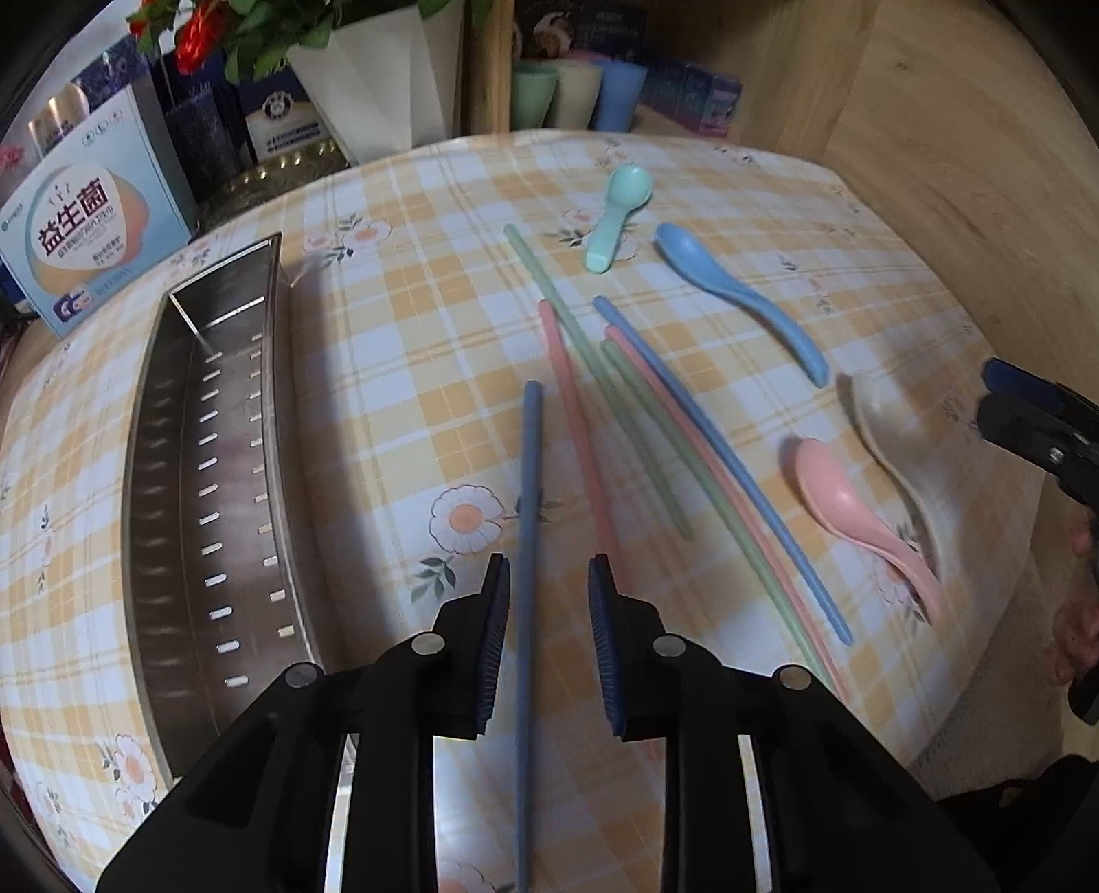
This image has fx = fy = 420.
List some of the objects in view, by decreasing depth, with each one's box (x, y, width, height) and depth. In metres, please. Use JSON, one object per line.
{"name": "mint green spoon", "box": [585, 164, 69, 109], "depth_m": 0.285}
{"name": "blue spoon", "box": [655, 223, 174, 165], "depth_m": 0.246}
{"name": "beige spoon", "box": [851, 374, 92, 205], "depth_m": 0.212}
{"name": "green chopstick", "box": [503, 224, 191, 317], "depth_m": 0.199}
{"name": "pink chopstick", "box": [605, 326, 244, 376], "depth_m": 0.181}
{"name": "blue chopstick", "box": [516, 381, 27, 512], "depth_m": 0.177}
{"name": "pink spoon", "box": [794, 438, 149, 187], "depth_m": 0.172}
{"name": "pink chopstick", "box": [538, 300, 90, 291], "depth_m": 0.170}

